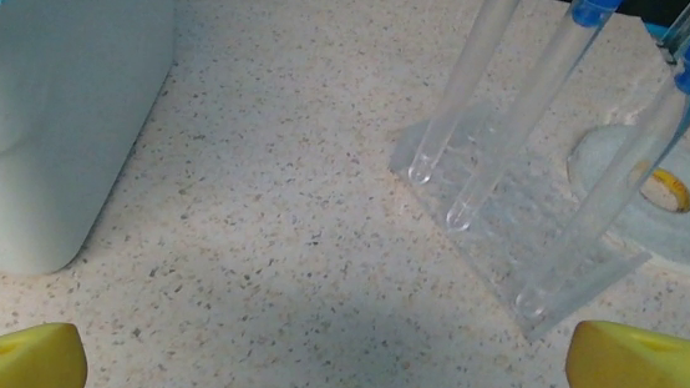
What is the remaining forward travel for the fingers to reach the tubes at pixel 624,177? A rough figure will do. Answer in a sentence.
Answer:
The approach-axis offset between the TCP and the tubes at pixel 624,177 is 113 mm.
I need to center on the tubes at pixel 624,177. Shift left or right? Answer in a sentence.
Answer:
The tubes at pixel 624,177 are positioned to the gripper's right.
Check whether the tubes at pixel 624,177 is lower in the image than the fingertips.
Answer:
No.
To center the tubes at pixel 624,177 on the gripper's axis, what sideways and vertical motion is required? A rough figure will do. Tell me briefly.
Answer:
Shift 128 mm to the right and 22 mm down.
